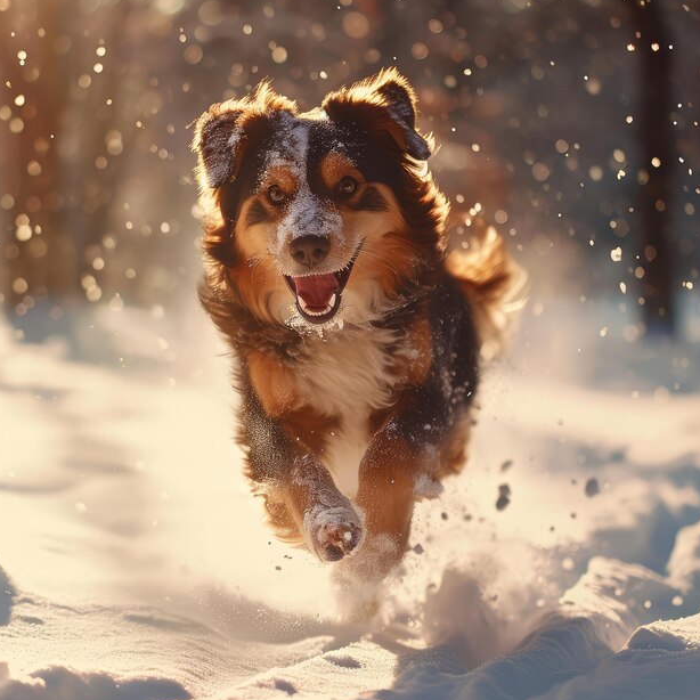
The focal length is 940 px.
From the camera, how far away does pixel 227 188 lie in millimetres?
3514

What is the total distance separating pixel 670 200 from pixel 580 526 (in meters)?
6.92

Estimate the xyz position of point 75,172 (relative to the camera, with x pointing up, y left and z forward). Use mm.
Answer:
(2491, 3853, 13227)

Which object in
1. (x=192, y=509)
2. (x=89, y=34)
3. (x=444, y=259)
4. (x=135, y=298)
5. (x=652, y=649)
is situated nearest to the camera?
(x=652, y=649)

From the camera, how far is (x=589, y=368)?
9164 mm

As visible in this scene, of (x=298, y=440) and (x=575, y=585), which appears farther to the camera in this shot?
(x=575, y=585)

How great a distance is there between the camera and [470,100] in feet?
37.3

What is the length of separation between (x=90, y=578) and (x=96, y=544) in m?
0.58

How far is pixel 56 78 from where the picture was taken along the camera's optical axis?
11578 millimetres

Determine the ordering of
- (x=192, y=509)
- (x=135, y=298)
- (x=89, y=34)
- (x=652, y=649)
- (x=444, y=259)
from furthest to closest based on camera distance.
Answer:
1. (x=135, y=298)
2. (x=89, y=34)
3. (x=192, y=509)
4. (x=444, y=259)
5. (x=652, y=649)

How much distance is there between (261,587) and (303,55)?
7628mm

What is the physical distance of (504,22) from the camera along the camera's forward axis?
10539 millimetres

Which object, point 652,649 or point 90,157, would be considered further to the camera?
point 90,157

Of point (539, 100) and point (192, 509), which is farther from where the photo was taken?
point (539, 100)

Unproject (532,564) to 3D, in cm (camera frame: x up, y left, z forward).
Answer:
(-103, -88, 453)

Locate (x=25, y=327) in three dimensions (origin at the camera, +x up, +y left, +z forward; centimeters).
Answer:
(30, 439, 1274)

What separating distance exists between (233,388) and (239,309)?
13.5 inches

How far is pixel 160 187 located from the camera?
41.9 feet

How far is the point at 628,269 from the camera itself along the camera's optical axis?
12.1m

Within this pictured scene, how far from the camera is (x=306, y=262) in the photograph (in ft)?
10.2

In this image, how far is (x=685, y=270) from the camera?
11.7m

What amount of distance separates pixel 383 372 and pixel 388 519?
1.90 feet

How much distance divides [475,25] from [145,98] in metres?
4.06
